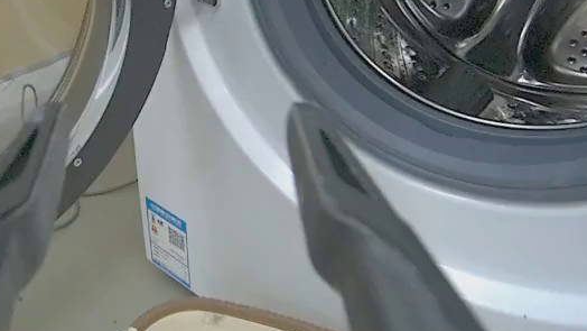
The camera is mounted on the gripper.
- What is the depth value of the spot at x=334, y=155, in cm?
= 10.0
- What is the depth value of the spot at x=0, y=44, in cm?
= 35.9
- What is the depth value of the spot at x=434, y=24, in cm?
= 78.3
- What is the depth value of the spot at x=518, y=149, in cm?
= 41.4
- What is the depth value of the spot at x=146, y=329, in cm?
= 50.8
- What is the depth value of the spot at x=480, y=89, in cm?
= 75.2
